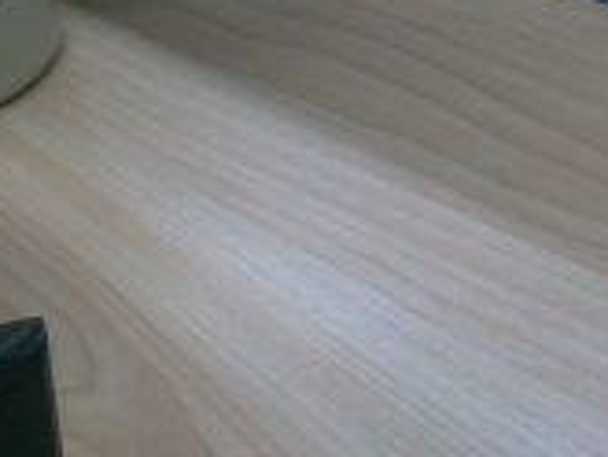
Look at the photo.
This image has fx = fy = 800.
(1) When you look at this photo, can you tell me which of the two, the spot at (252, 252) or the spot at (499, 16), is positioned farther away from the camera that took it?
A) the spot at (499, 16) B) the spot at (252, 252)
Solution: A
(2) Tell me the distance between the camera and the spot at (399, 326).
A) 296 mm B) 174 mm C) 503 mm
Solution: B
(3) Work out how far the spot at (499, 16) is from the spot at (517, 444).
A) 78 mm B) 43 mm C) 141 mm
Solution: C
